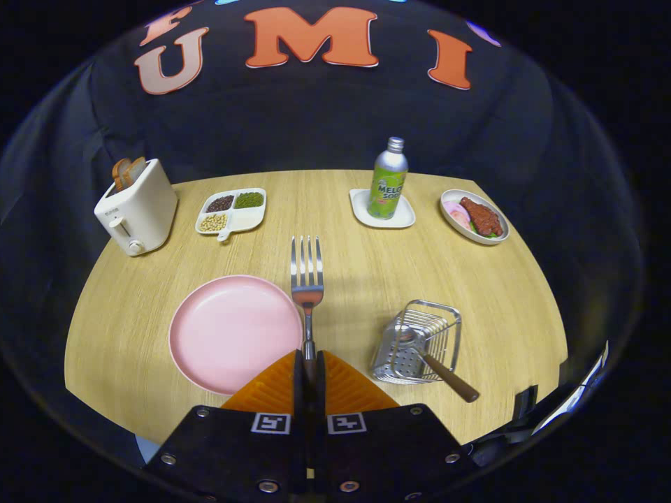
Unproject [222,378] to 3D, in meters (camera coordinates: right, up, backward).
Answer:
(-0.149, -0.199, -0.238)

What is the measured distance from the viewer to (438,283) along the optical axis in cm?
37.6

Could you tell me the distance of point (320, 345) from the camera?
296mm

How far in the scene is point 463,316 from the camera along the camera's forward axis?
0.33 metres

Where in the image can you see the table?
[514, 294]

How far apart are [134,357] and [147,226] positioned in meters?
0.30

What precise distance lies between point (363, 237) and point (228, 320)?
0.30 metres

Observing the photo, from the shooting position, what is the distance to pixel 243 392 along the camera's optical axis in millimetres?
79

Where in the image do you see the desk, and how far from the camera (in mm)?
[347,258], 411 mm

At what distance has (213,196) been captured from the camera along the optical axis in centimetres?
52.9

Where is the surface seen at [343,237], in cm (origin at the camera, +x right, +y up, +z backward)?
(1.6, 3.2, -45.0)

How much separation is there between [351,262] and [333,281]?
2.17 inches

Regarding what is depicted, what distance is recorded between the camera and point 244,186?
0.59 metres

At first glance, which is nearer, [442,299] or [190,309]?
[190,309]

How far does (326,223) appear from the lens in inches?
18.75

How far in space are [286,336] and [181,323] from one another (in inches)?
6.70

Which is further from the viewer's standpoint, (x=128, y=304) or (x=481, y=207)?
(x=481, y=207)

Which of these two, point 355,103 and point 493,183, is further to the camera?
point 493,183

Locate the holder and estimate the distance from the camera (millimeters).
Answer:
(420, 342), 283 millimeters

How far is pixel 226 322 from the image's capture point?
0.30 metres
